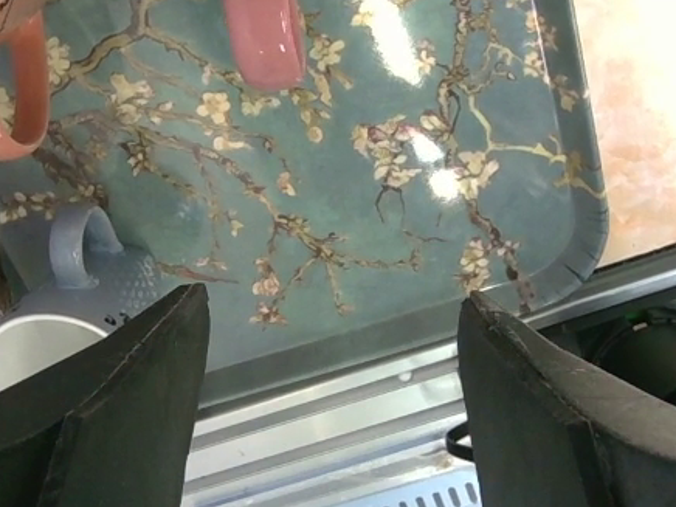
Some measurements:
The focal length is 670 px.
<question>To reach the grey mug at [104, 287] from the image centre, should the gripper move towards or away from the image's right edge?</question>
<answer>Away from.</answer>
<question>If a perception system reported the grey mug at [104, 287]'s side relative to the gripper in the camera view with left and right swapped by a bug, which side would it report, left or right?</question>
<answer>Right.</answer>
